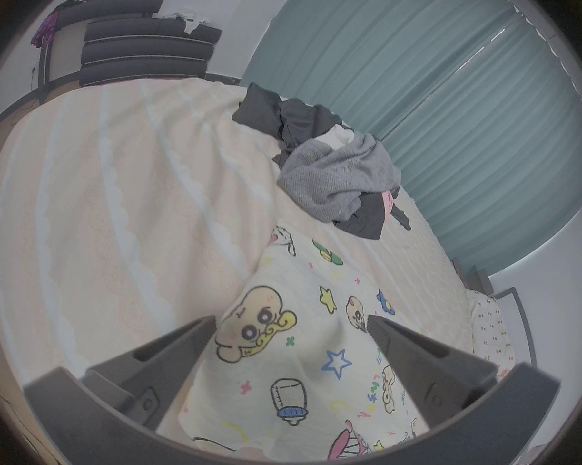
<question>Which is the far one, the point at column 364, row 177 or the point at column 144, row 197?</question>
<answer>The point at column 364, row 177.</answer>
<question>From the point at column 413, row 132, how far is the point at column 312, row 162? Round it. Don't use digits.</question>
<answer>One hundred thirty-three centimetres.</answer>
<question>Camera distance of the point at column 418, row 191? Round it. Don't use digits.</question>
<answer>One hundred fifteen centimetres.</answer>
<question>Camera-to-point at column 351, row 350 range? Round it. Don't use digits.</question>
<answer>Eleven centimetres.</answer>
